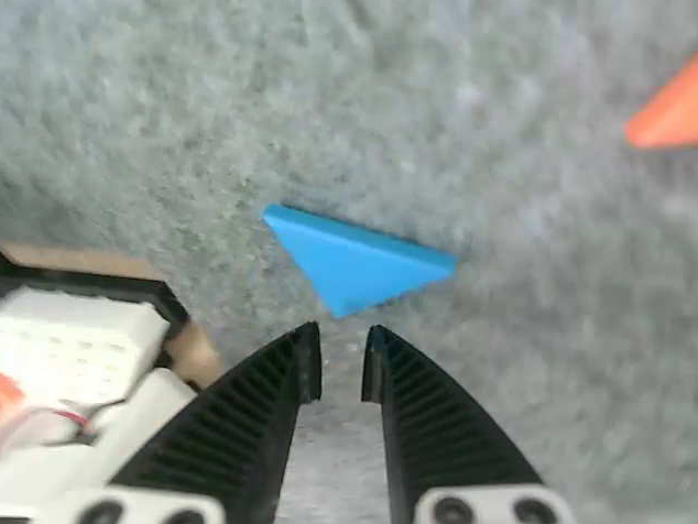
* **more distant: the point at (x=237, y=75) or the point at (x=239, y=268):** the point at (x=239, y=268)
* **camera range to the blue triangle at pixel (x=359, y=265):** 125mm
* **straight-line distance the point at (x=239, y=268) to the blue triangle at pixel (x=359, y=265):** 38mm
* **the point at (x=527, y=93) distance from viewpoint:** 100mm
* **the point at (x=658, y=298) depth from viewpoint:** 118mm
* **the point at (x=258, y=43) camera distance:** 107mm
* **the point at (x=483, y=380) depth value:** 145mm
